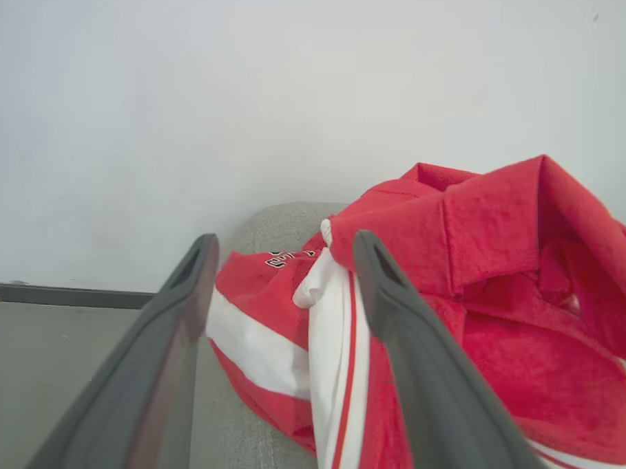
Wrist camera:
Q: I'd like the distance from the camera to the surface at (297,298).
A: 0.221 m
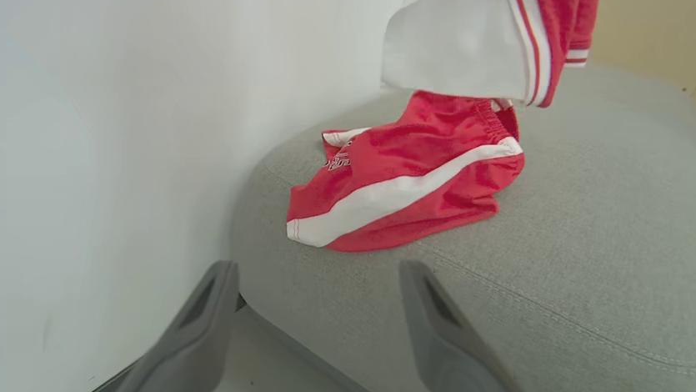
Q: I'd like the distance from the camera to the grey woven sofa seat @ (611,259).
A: 0.391 m
